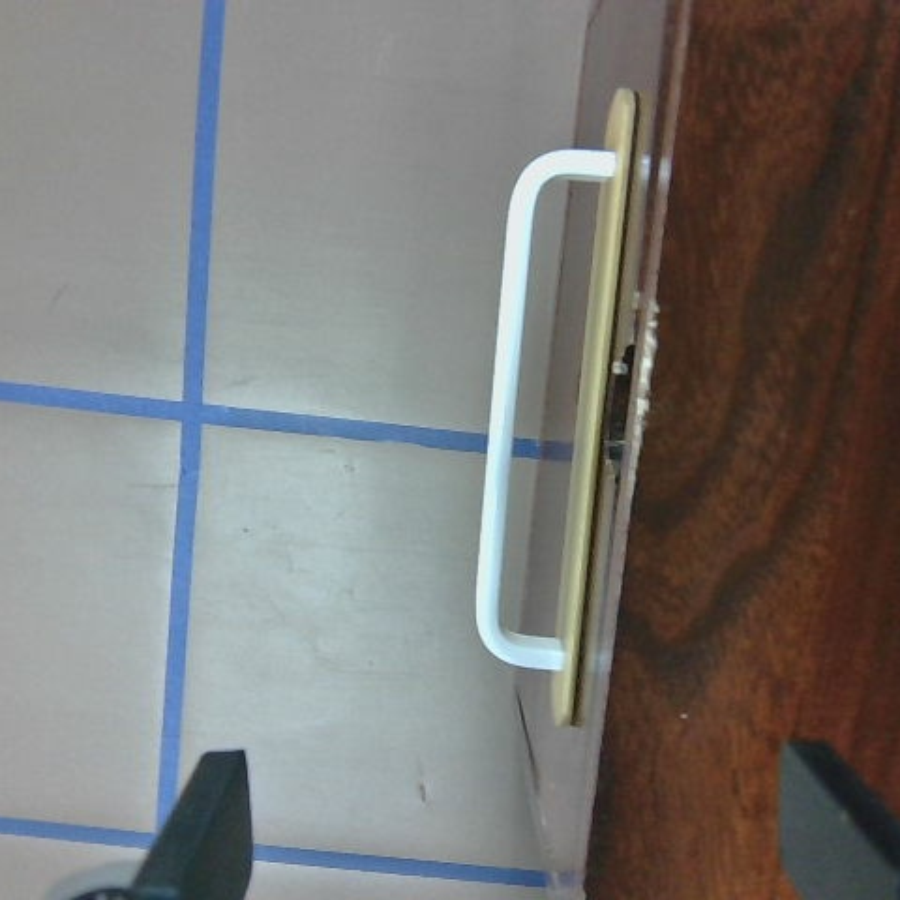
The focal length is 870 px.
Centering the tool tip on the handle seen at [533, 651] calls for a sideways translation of 1.8 centimeters right.
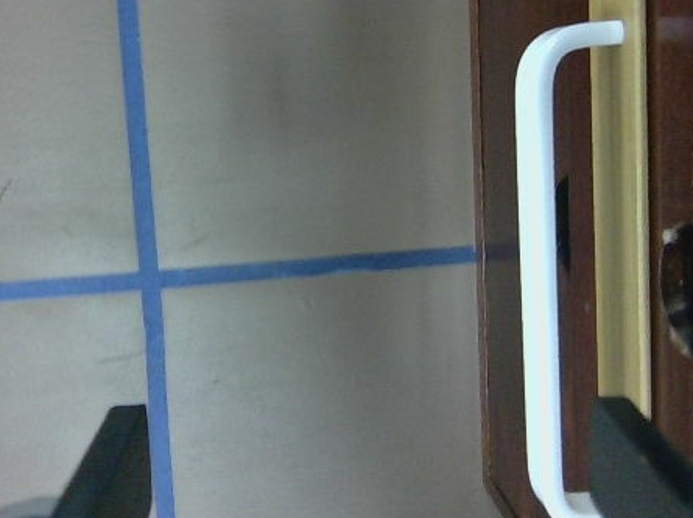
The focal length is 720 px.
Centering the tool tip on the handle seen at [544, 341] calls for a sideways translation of 6.4 centimeters right.
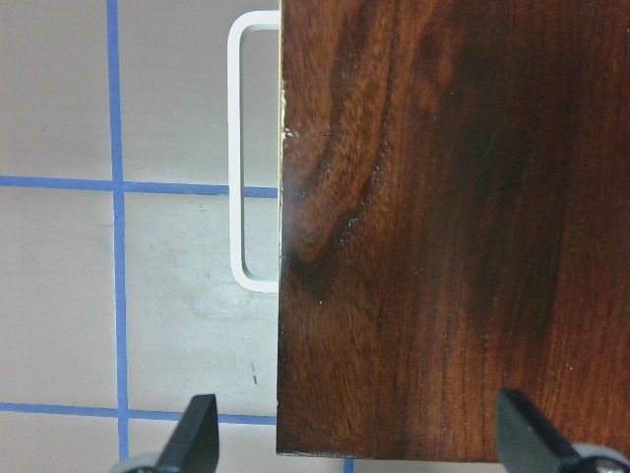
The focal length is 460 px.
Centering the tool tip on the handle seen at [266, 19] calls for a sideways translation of 4.3 centimeters left.
